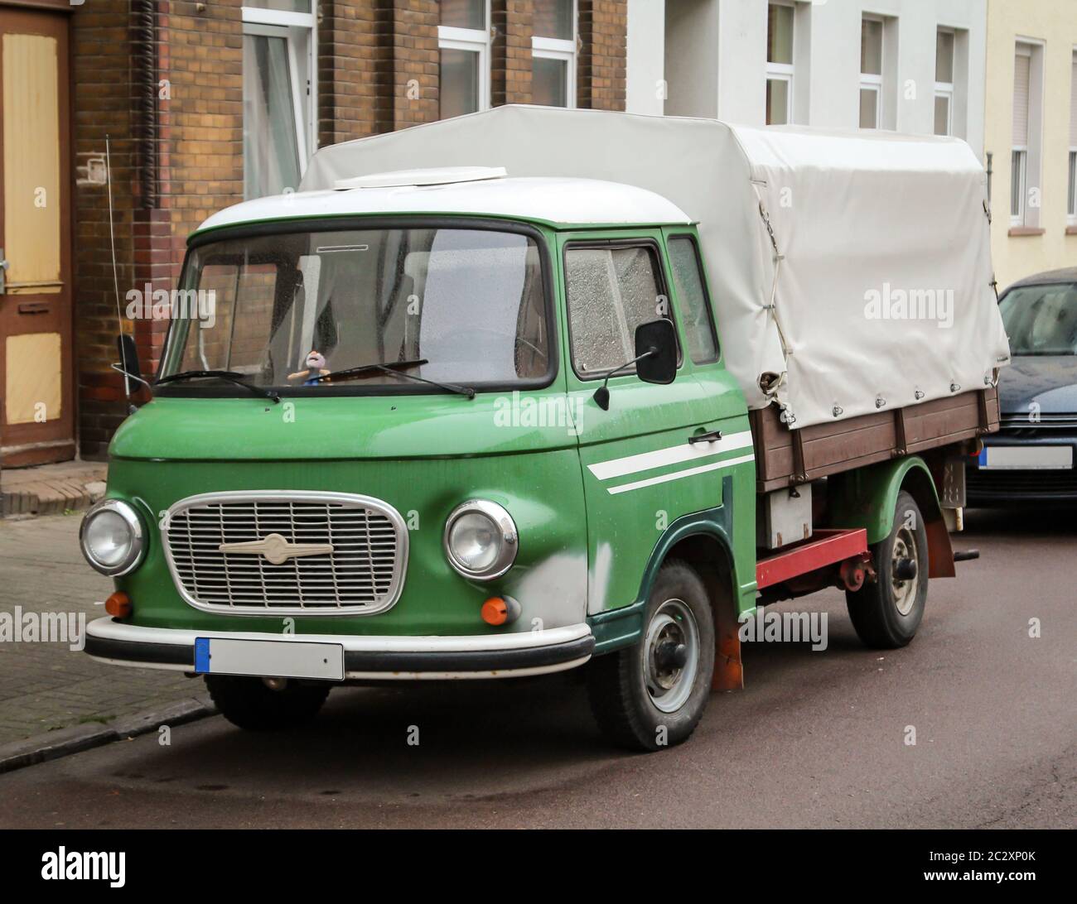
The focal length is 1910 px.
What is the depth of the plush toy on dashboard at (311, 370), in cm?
701.6
